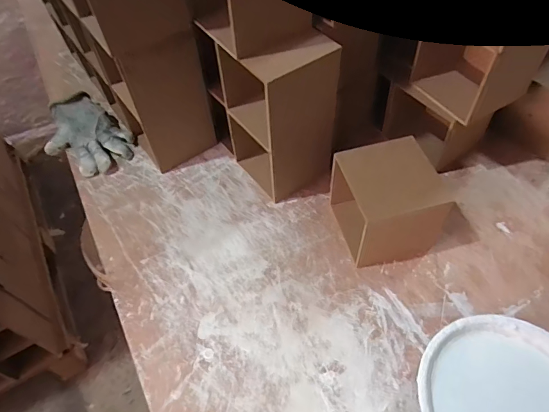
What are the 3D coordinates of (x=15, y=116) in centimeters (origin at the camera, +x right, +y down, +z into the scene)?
(-115.4, -39.8, 179.2)

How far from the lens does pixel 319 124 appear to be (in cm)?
55.3

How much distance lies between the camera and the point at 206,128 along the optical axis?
655 millimetres

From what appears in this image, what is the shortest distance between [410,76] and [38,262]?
118.5cm

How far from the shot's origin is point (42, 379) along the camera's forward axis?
1143mm

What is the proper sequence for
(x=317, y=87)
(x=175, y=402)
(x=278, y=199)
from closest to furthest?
1. (x=175, y=402)
2. (x=317, y=87)
3. (x=278, y=199)

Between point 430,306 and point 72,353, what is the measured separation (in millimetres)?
1027

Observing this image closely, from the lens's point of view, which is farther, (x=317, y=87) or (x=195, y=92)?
(x=195, y=92)

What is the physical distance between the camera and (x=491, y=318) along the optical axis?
0.436 metres

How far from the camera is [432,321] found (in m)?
0.491

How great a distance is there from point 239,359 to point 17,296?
2.520ft

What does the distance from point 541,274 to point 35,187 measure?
173.4cm

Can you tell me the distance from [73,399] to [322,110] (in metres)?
1.076

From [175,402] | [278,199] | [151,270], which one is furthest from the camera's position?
[278,199]

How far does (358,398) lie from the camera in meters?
0.445

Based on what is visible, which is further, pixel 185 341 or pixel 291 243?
pixel 291 243

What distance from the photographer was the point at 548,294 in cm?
50.4

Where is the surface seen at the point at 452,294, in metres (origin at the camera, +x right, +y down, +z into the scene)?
(0.227, 0.113, 0.513)

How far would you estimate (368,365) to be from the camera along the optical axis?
18.29 inches

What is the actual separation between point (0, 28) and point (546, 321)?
2787 millimetres

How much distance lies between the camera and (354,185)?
486 mm

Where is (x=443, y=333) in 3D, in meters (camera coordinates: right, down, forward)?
(0.180, 0.135, 0.429)

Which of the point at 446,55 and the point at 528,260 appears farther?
the point at 446,55
